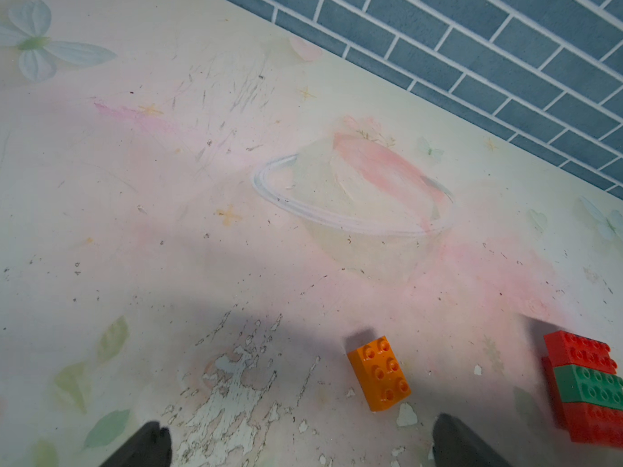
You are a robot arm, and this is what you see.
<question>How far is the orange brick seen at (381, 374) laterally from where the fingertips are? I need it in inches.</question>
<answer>Right by 2.6 in.</answer>
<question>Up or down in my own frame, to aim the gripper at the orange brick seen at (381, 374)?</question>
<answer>Down.</answer>
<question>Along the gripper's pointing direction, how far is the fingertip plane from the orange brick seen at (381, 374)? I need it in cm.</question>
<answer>11.4 cm.</answer>
